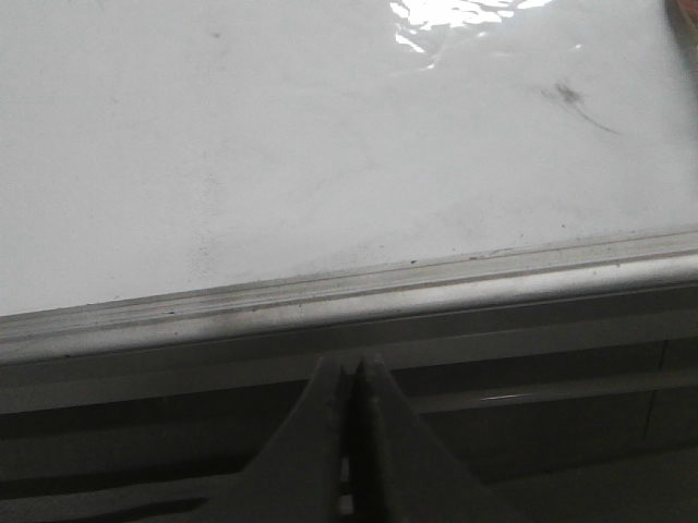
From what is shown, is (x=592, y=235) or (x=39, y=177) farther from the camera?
(x=39, y=177)

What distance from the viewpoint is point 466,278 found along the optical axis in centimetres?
20.8

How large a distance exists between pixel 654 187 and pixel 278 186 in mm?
147

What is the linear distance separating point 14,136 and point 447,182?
192mm

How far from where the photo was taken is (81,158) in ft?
0.773

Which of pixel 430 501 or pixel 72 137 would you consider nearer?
pixel 430 501

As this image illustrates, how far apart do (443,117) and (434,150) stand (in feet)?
0.046

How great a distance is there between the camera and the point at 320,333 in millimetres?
219

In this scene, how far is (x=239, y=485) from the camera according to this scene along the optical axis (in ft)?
0.230

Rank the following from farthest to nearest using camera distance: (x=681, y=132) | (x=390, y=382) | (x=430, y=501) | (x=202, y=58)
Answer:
(x=202, y=58) > (x=681, y=132) > (x=390, y=382) > (x=430, y=501)

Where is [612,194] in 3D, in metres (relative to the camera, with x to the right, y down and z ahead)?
(0.101, -0.016, 0.206)

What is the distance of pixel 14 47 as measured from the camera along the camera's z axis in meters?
0.243

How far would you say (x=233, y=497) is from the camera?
67mm

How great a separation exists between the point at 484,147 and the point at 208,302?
12.9 centimetres

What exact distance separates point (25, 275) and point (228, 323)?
0.095 m

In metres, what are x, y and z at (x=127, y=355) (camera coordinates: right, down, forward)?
(-0.092, 0.049, 0.223)

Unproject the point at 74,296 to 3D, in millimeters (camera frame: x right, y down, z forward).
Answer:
(-118, 26, 232)

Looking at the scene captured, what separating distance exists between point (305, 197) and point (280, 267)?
31 millimetres

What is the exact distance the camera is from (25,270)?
236mm

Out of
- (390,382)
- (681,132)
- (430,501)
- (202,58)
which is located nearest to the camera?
(430,501)

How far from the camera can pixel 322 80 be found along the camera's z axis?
0.224m

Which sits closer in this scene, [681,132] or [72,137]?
[681,132]

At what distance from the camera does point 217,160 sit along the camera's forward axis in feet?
0.748
